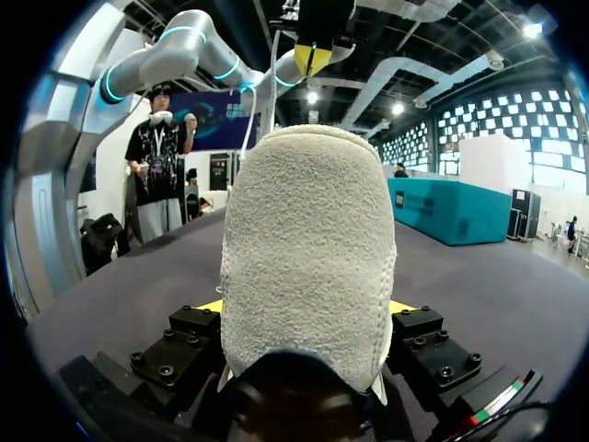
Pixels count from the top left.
(1) Give me the range from the camera to point (186, 258).
Solution: The camera is 25.4 cm from point (186, 258).
(2) If I'm looking through this camera, how far away is point (344, 331)?
Solution: Looks like 4.9 cm.
(3) What is the distance between the camera and point (346, 122)?
Solution: It's about 657.8 cm away.
(4) I want the one farther from the camera, point (460, 250) or point (422, 216).
Solution: My answer is point (422, 216).
(5) I want to know how far point (359, 86) is from the camera.
Solution: I'd estimate 475.8 cm.
(6) What depth does the camera see point (149, 300) at?
Solution: Around 14.1 cm.
